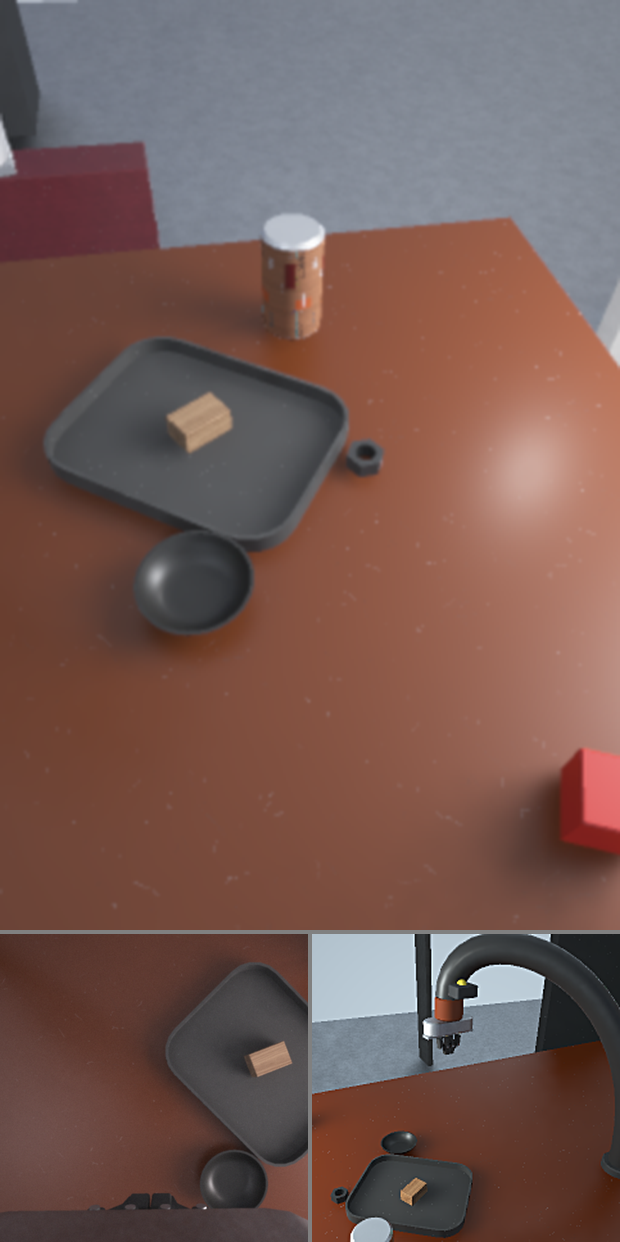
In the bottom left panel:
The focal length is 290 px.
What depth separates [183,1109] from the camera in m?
0.424

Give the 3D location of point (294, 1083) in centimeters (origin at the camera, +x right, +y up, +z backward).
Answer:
(20.7, 0.7, -41.4)

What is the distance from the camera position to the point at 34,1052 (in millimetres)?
432

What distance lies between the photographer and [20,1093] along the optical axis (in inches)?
17.08

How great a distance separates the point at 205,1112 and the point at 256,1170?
11.1 cm

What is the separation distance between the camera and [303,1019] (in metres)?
0.411

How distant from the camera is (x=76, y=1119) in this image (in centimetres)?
43.1

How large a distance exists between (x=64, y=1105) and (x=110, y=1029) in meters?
0.130

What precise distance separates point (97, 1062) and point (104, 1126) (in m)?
0.094

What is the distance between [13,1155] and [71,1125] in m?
0.095

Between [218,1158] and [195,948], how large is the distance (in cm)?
30.8

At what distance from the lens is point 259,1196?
1.323 feet

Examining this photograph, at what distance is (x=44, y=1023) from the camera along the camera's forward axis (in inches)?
16.94

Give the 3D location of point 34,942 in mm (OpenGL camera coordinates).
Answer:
(-172, 212, -429)

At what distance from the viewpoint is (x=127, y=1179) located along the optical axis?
43.0 cm

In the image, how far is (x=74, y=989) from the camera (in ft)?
1.403

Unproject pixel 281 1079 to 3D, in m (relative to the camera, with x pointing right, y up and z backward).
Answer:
(0.187, 0.012, -0.415)
